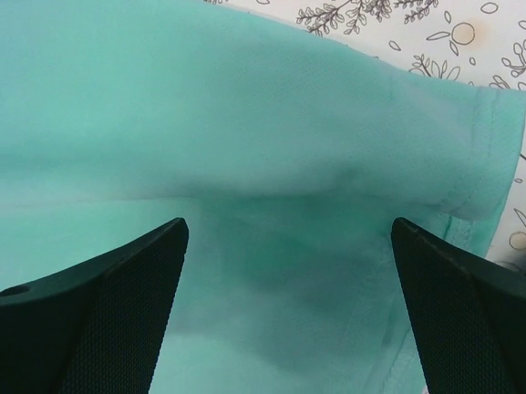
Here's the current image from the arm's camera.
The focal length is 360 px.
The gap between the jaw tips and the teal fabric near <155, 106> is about 3 in.
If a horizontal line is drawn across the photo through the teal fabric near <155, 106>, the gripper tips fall below it.
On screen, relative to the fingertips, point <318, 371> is lower.
